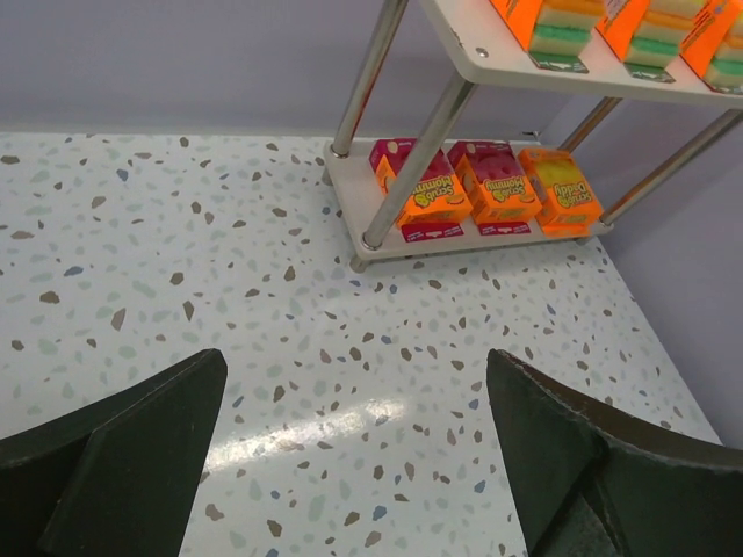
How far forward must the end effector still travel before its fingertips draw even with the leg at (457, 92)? Close to 0.306 metres.
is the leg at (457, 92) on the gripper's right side Yep.
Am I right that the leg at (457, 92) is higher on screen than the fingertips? Yep.
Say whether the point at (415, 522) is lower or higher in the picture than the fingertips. The point at (415, 522) is lower in the picture.
